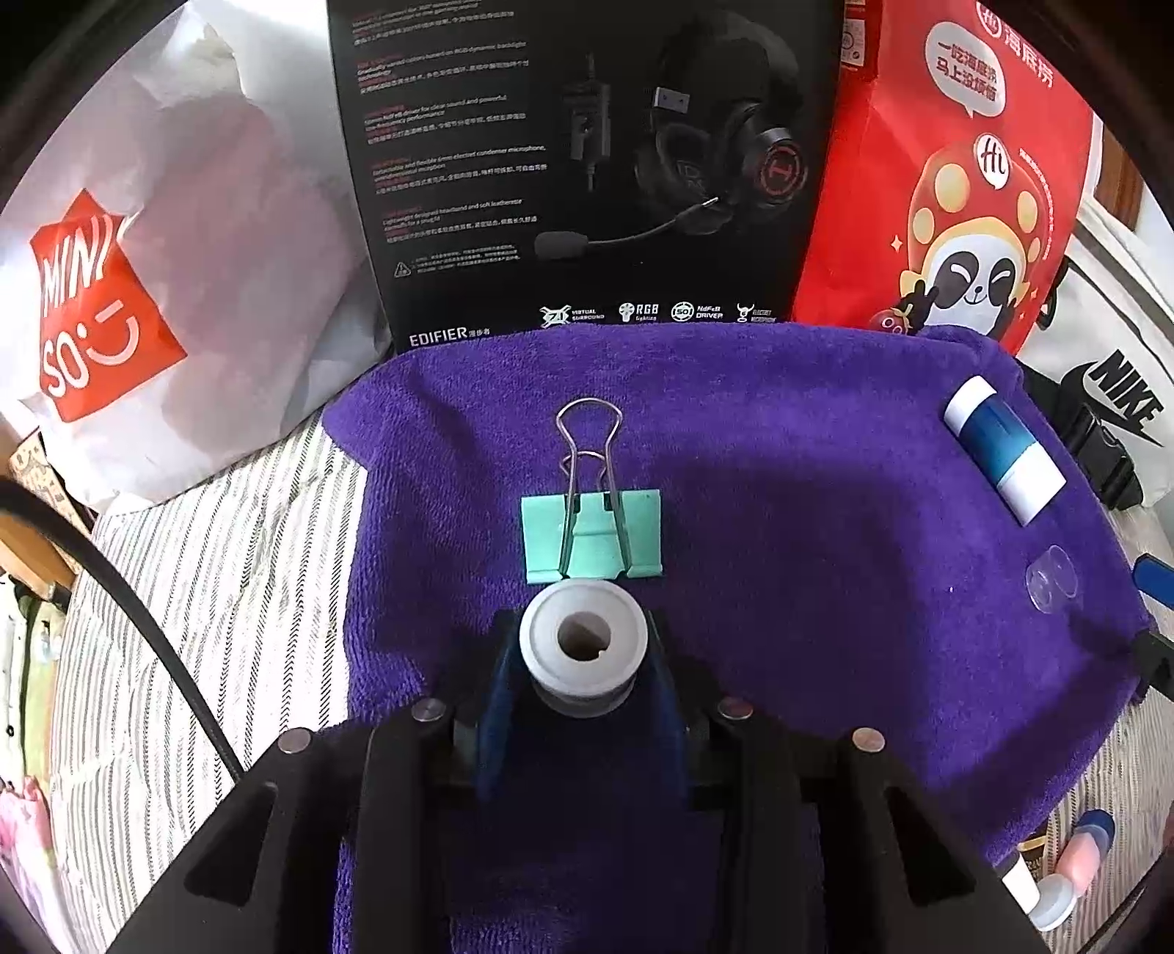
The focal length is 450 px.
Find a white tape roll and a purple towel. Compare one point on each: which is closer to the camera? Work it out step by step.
White tape roll: pixel (585, 630), depth ≈ 10.2 cm
Purple towel: pixel (845, 564), depth ≈ 13.7 cm
Comparison: 10.2 < 13.7
Closer to the camera: white tape roll
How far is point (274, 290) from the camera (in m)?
0.13
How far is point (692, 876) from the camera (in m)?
0.08
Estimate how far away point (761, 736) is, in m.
0.07
